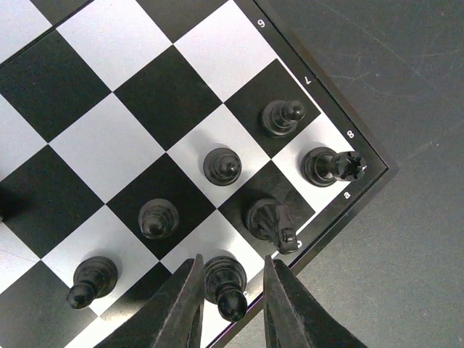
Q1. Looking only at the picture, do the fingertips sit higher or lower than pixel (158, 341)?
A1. Higher.

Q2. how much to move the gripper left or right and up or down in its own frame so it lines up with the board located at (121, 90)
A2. 4.6 cm left; 5.3 cm up.

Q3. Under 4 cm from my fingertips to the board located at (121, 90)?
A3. No.

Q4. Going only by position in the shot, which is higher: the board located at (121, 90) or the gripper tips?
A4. The board located at (121, 90).

